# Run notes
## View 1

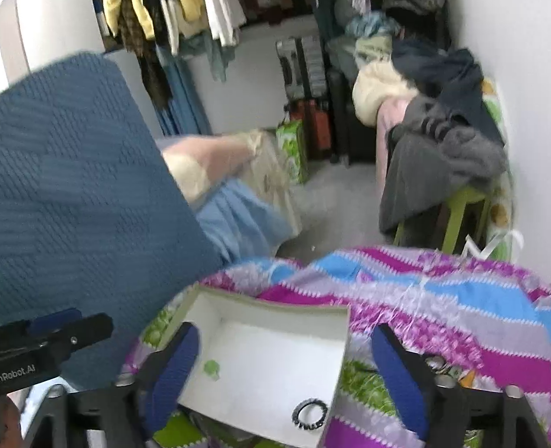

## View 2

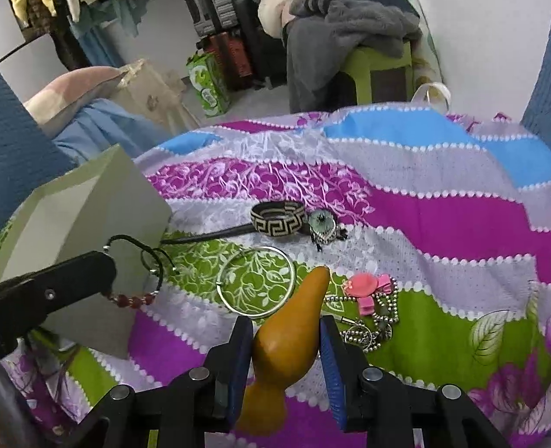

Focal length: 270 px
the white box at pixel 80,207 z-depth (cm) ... 17.2
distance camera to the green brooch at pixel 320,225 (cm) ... 23.2
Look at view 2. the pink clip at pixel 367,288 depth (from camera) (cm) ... 18.4
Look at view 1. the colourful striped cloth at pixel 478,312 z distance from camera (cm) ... 32.7
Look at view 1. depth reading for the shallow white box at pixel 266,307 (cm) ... 35.2
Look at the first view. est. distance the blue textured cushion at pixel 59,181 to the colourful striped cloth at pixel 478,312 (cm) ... 63.2
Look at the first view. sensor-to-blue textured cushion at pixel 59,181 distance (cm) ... 23.6
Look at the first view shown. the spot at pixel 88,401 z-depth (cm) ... 5.6
